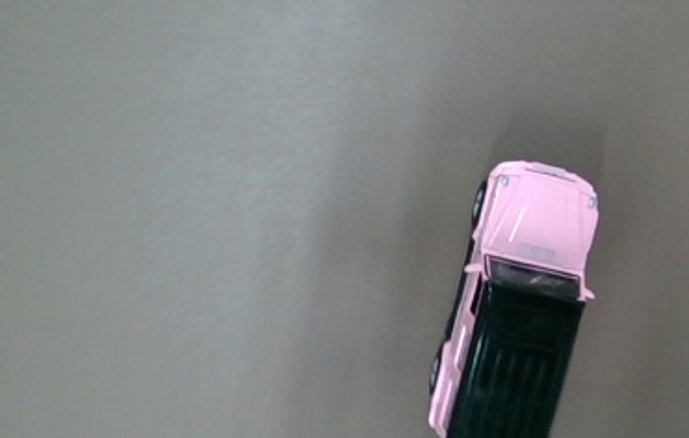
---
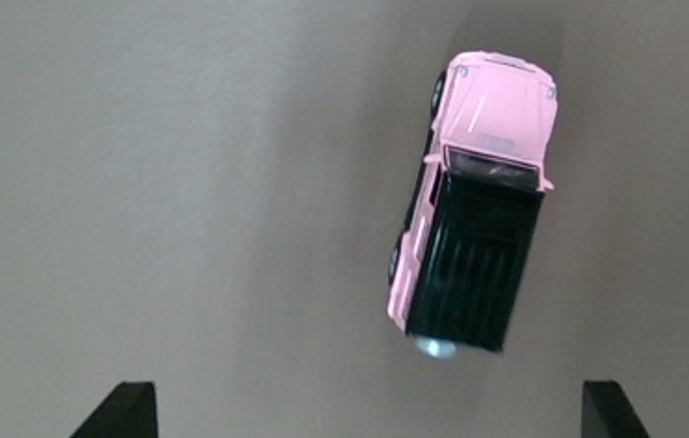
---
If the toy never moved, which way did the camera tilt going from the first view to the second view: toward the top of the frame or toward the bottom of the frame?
toward the bottom of the frame

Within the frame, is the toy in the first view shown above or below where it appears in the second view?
below

